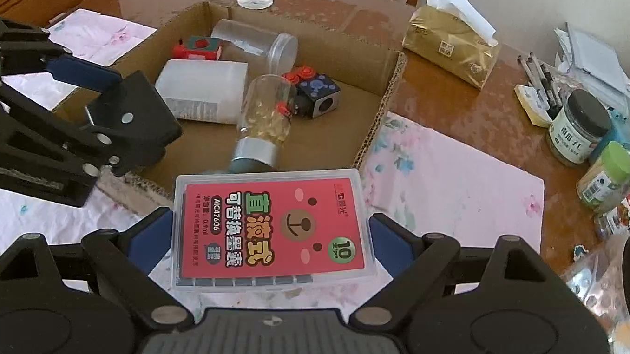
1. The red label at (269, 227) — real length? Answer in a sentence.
Measured end to end, the red label at (269, 227) is approximately 7.1 cm.
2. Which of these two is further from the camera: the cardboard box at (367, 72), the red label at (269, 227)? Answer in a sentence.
Between the cardboard box at (367, 72) and the red label at (269, 227), the one lying at greater depth is the cardboard box.
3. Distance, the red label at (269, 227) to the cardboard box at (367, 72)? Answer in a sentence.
distance from the red label at (269, 227) to the cardboard box at (367, 72) is roughly 27.1 cm
